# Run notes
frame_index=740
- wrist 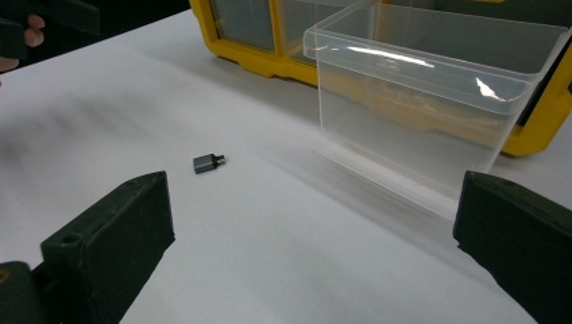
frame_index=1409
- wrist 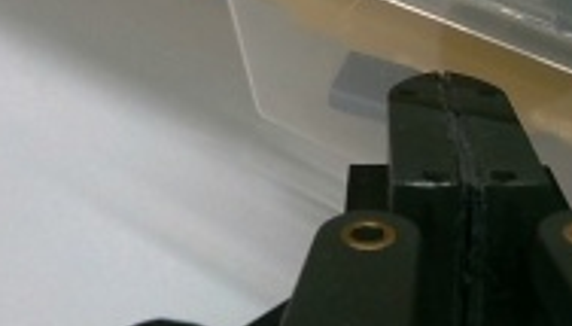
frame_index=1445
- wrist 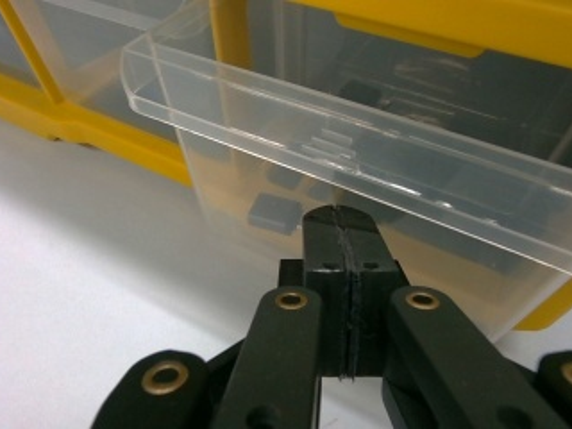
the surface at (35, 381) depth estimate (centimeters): 15
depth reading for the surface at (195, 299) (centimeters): 17
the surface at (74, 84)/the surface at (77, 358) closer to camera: surface at (77, 358)
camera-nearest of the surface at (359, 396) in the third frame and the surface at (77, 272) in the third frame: surface at (359, 396) in the third frame
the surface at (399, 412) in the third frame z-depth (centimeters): 7
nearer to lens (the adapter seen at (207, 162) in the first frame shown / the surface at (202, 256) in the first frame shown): surface at (202, 256) in the first frame shown
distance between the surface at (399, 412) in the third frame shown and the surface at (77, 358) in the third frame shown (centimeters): 13
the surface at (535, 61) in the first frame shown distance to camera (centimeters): 18
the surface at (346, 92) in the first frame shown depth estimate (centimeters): 19
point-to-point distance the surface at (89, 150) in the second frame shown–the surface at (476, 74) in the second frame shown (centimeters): 12
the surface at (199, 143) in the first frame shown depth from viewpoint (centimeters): 28
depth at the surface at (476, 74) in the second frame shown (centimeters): 10
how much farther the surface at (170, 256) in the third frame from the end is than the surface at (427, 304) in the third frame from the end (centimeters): 4
